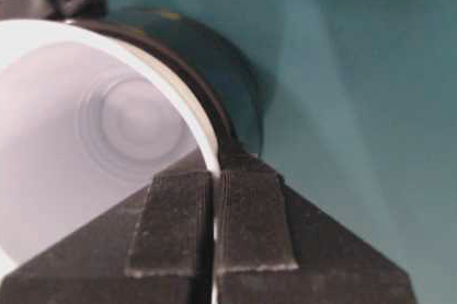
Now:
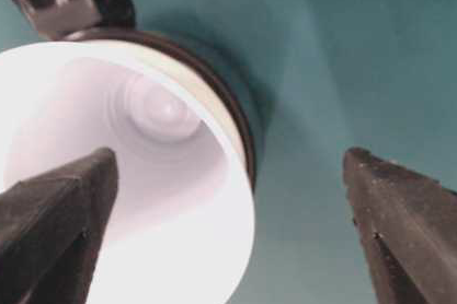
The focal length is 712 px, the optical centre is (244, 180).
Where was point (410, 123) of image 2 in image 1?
[419, 125]
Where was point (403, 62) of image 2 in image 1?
[412, 58]
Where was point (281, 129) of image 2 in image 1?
[277, 132]
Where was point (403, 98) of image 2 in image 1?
[412, 98]
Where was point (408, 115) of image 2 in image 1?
[417, 116]
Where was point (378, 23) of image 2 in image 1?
[385, 15]
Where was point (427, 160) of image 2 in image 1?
[438, 165]
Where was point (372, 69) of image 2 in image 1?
[377, 66]
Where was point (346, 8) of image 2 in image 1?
out of view
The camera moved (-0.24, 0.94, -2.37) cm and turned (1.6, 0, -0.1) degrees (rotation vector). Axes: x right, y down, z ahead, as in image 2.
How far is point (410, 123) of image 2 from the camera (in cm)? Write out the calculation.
Match in image 1: (419, 125)
Lens distortion: small
With the camera's turn undone = (419, 125) rotated by (-1.6, 0, 0.1) degrees = (419, 145)
Parallax in y = 145 − 123 = 22 px
Pixels from centre = 145 − 180 = -35 px
Depth = (focal length × move down − pixels from centre × move ahead) ÷ parallax = (712 × 0.94 − (-35) × (-2.37)) ÷ 22 = (669.28 − 82.95) ÷ 22 = 586.33 ÷ 22 = 26.7 cm
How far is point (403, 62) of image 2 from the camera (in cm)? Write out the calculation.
Match in image 1: (412, 58)
Lens distortion: small
With the camera's turn undone = (412, 58) rotated by (-1.6, 0, 0.1) degrees = (411, 79)
Parallax in y = 79 − 62 = 17 px
Pixels from centre = 79 − 180 = -101 px
Depth = (focal length × move down − pixels from centre × move ahead) ÷ parallax = (712 × 0.94 − (-101) × (-2.37)) ÷ 17 = (669.28 − 239.37) ÷ 17 = 429.91 ÷ 17 = 25.3 cm
